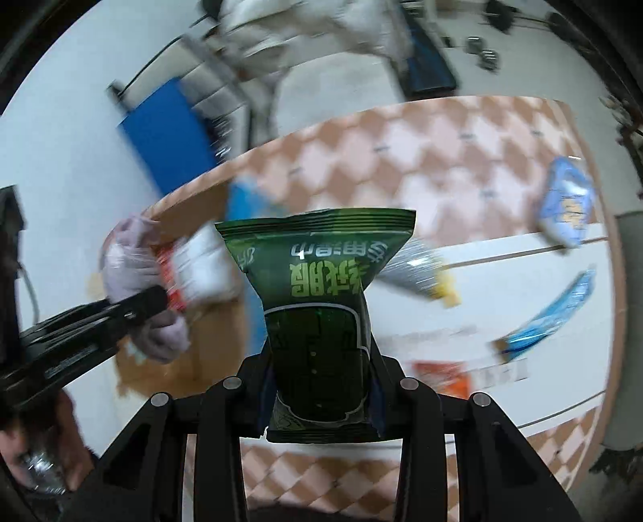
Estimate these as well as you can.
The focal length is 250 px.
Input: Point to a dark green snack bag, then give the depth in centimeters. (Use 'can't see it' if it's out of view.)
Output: 318,305, 8.2 centimeters
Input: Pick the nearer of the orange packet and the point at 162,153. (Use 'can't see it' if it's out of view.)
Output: orange packet
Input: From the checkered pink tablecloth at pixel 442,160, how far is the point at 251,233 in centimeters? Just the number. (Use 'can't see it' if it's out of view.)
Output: 24.7
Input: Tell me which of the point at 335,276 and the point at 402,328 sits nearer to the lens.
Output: point at 335,276
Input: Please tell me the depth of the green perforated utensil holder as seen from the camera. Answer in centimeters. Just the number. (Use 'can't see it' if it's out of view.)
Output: can't see it
